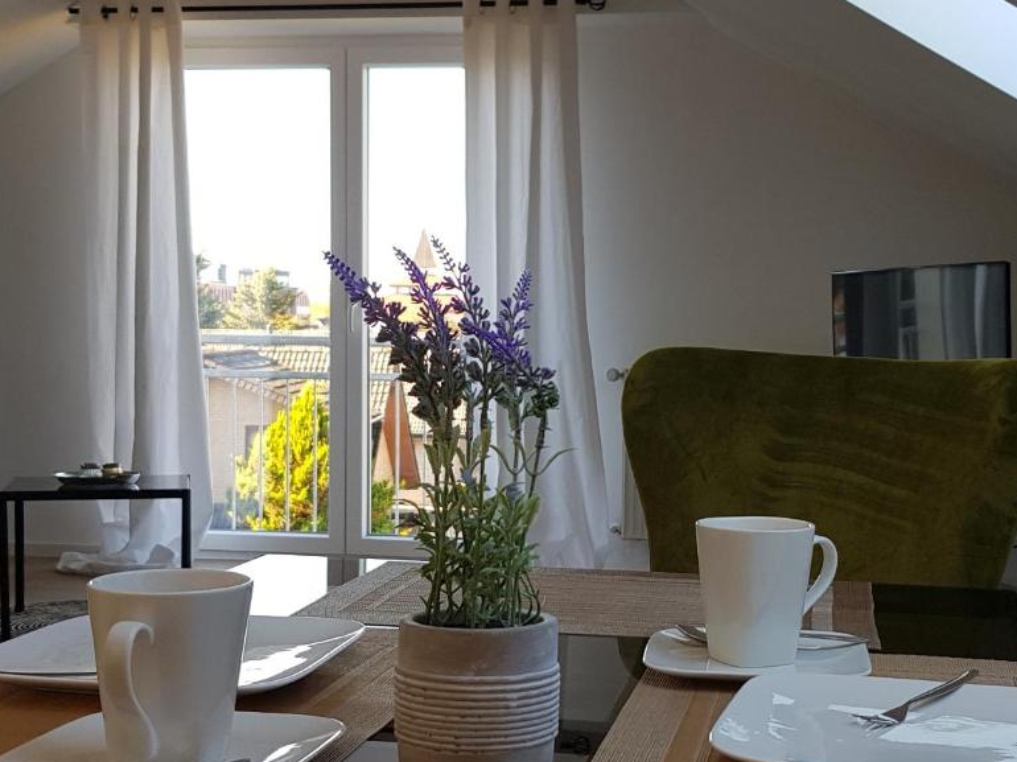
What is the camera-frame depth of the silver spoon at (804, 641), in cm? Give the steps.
Edge pixels: (676, 634), (866, 641)
Real span parallel to the image plane ≈ 16.4 cm
Span in pixels = √((866 − 676)² + (641 − 634)²) = 190 px
Focal length ≈ 1370 px
Distance = focal length × real span ÷ span in pixels = 1370 × 16.4 ÷ 190 = 118.3 cm
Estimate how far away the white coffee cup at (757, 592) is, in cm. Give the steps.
Edge pixels: (766, 516), (766, 668)
Real span parallel to the image plane ≈ 12.0 cm
Span in pixels = 668 − 516 = 152 px
Distance = focal length × real span ÷ span in pixels = 1370 × 12.0 ÷ 152 = 108.2 cm
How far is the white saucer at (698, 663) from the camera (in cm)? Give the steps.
Edge pixels: (644, 650), (871, 667)
Real span parallel to the image plane ≈ 18.6 cm
Span in pixels = √((871 − 644)² + (667 − 650)²) = 228 px
Distance = focal length × real span ÷ span in pixels = 1370 × 18.6 ÷ 228 = 111.8 cm
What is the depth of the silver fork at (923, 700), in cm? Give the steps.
Edge pixels: (858, 721), (977, 673)
Real span parallel to the image plane ≈ 9.1 cm
Span in pixels = √((977 − 858)² + (721 − 673)²) = 128 px
Distance = focal length × real span ÷ span in pixels = 1370 × 9.1 ÷ 128 = 97.4 cm
